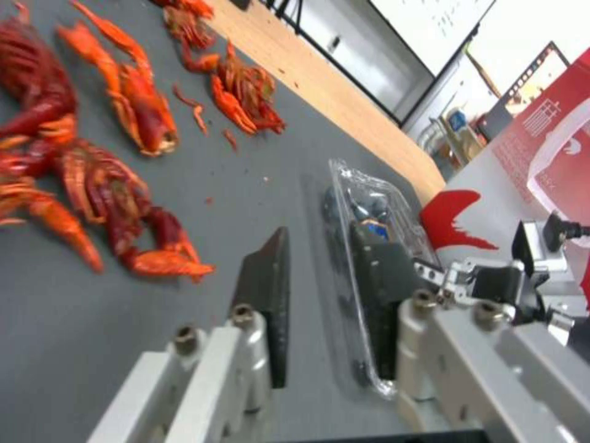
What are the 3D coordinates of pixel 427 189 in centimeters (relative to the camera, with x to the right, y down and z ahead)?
(30.7, -6.0, 68.8)

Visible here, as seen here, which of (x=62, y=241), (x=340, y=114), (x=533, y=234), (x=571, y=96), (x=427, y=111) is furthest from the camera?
(x=427, y=111)

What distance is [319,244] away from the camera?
0.986ft

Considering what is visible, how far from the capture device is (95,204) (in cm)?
15.9

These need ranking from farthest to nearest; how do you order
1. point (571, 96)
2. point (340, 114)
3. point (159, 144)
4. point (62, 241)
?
point (340, 114) → point (571, 96) → point (159, 144) → point (62, 241)

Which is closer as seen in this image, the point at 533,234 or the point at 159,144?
the point at 159,144

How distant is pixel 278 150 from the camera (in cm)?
34.3

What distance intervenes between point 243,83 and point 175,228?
6.88 inches

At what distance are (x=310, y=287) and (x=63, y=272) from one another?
0.567 ft

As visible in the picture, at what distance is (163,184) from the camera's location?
0.217 m

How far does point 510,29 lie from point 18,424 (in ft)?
11.208

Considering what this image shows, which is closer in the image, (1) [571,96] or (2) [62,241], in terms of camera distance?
(2) [62,241]

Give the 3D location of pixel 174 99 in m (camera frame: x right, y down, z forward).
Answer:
(-0.110, -0.085, 0.273)

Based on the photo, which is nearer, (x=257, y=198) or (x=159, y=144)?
(x=159, y=144)

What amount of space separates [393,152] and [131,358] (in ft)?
2.008

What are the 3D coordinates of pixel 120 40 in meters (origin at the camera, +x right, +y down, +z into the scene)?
(-0.133, -0.105, 0.226)

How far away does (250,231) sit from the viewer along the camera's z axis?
0.815 ft

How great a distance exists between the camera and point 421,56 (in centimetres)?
267.3

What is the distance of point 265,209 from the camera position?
27.6 centimetres

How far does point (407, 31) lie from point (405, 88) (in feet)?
1.939

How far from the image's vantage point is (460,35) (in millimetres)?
2597

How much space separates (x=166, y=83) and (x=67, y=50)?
7.6 centimetres

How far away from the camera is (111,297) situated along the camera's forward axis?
0.158m
